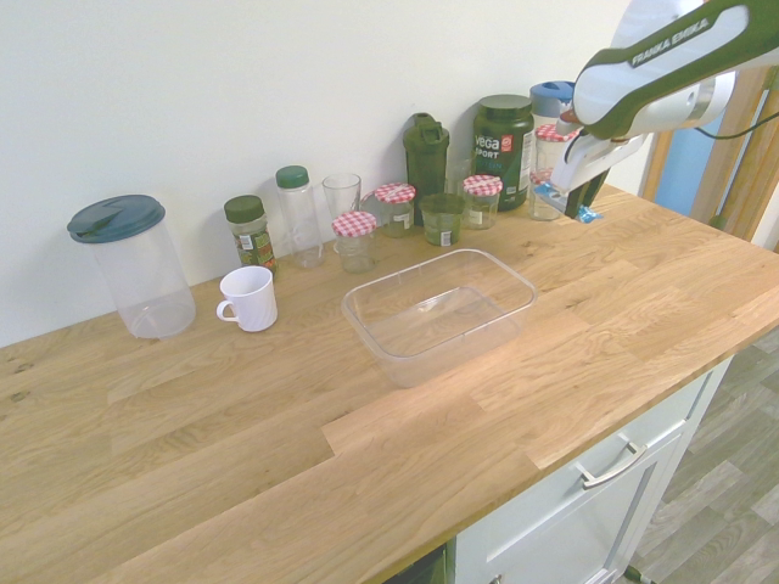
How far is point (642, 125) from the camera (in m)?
0.534
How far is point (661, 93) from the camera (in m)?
0.464
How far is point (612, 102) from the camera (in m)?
0.511
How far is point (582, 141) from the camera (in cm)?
65.8
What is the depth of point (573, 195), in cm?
77.5
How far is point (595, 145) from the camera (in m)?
0.661
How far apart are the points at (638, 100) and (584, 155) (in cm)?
17.2
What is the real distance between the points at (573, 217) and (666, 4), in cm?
33.3
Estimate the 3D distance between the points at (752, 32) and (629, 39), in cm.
22.5
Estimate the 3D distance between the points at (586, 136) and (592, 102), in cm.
13.4
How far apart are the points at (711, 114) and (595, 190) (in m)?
0.246
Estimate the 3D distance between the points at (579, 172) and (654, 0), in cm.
21.4
